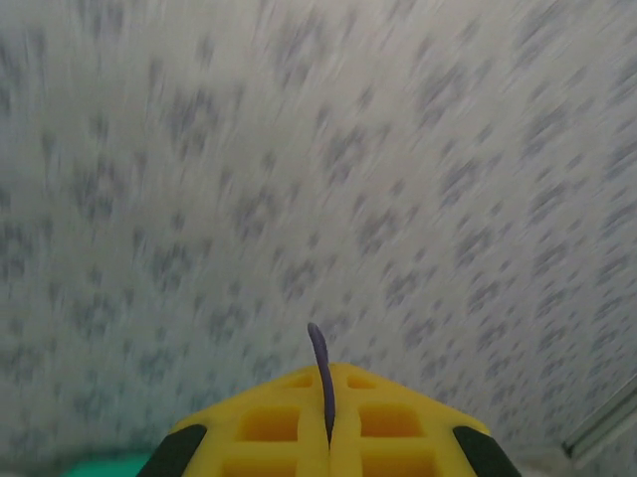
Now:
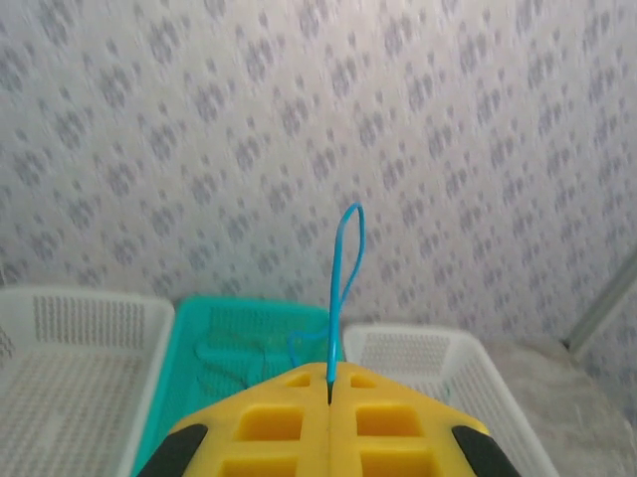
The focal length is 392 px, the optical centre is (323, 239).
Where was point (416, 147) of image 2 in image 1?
[439, 256]
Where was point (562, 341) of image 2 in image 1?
[563, 444]
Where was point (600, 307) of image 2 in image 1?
[614, 415]
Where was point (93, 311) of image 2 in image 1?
out of view
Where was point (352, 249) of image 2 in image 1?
hidden
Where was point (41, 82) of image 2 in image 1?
out of view
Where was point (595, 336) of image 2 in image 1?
[604, 446]
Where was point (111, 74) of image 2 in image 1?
out of view
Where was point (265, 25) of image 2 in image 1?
[208, 62]
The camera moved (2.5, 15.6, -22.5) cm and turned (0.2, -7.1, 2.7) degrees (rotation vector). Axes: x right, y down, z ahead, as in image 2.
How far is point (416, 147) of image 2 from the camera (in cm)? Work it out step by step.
Match in image 1: (439, 256)
Lens distortion: small
Without the rotation = (439, 256) rotated by (-0.2, 7.1, -2.7) degrees = (495, 251)
Shift in y = 251 - 147 = 104 px
Pixels from centre = 251 - 239 = 12 px
Depth = (focal length * move down - pixels from centre * move ahead) / shift = (392 * 15.6 - 12 * (-22.5)) / 104 = (6115.2 - (-270)) / 104 = 6385.2 / 104 = 61.4 cm
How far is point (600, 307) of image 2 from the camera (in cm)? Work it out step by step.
Match in image 1: (614, 415)
Lens distortion: small
Without the rotation = (614, 415) rotated by (-0.2, 7.1, -2.7) degrees = (707, 420)
Shift in y = 420 - 307 = 113 px
Pixels from centre = 420 - 239 = 181 px
Depth = (focal length * move down - pixels from centre * move ahead) / shift = (392 * 15.6 - 181 * (-22.5)) / 113 = (6115.2 - (-4072.5)) / 113 = 10187.7 / 113 = 90.2 cm
